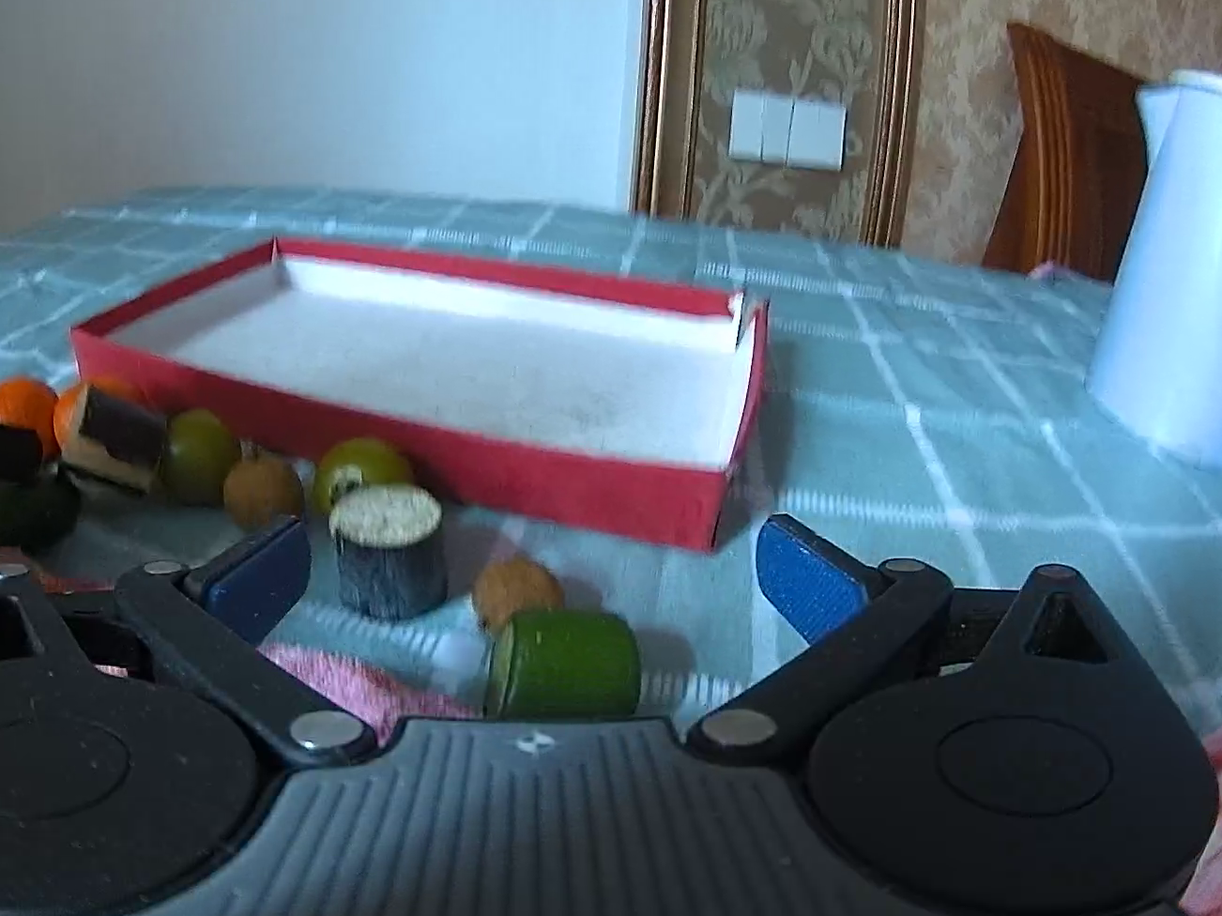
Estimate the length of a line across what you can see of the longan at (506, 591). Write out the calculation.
Physical size: about 2.4 cm
Edges: (473, 605), (551, 573)
Size in pixels = sqrt((551 - 473)^2 + (605 - 573)^2) = 84 px
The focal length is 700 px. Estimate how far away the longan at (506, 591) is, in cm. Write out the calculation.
Depth = focal length * physical size / size in pixels = 700 * 2.4 / 84 = 20.0 cm
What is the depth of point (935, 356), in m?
0.41
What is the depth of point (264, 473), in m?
0.22
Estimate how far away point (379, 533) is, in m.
0.19
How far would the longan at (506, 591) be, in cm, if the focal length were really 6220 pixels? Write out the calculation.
Depth = focal length * physical size / size in pixels = 6220 * 2.4 / 84 = 177.7 cm
